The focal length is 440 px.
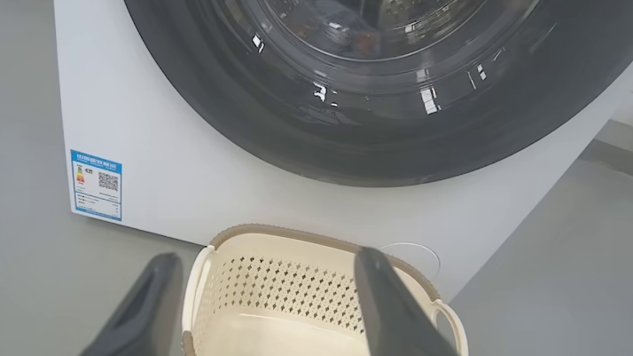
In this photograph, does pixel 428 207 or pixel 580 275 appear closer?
pixel 428 207

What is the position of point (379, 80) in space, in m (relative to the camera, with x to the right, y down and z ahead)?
(0.062, -0.098, 0.447)

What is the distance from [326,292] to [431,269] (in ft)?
0.500

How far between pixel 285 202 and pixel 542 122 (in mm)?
287

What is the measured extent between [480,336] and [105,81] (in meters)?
0.603

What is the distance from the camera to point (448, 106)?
42.6 centimetres

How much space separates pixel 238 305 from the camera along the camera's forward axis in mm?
546

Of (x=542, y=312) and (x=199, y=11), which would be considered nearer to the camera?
(x=199, y=11)

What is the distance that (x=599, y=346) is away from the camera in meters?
0.705

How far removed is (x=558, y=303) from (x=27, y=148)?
90.5cm

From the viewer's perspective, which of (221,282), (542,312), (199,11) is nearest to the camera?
(199,11)

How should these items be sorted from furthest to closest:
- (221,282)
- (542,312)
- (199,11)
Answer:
1. (542,312)
2. (221,282)
3. (199,11)

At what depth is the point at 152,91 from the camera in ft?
1.470

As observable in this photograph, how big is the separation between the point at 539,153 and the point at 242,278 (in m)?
0.366

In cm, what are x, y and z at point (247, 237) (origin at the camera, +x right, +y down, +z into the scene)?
(-7.9, 6.9, 49.3)

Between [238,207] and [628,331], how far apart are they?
69.3 cm

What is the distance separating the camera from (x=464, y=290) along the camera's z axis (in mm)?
704

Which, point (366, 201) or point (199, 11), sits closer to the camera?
point (199, 11)

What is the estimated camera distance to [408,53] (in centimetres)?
43.4

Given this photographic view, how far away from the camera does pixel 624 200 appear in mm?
1138

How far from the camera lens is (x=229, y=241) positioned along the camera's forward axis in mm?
477

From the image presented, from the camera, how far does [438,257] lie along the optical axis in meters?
0.590

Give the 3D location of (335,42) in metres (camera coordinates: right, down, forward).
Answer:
(0.018, -0.133, 0.433)
